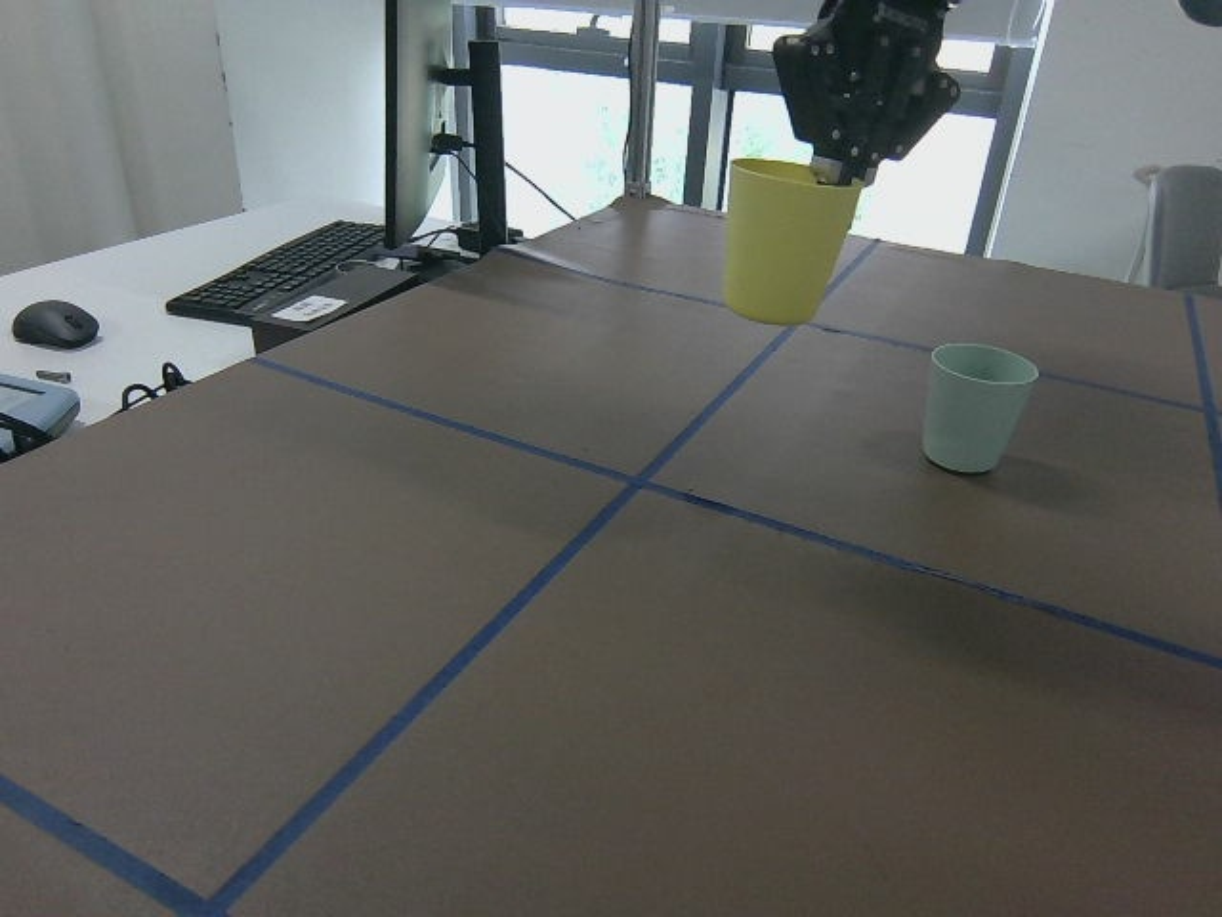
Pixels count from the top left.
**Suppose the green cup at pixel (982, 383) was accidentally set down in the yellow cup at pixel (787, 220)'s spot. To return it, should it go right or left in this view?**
Right

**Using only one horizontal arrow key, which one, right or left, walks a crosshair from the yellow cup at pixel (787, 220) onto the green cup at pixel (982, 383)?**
Right

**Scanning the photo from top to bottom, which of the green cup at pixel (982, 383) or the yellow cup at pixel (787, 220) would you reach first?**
The yellow cup

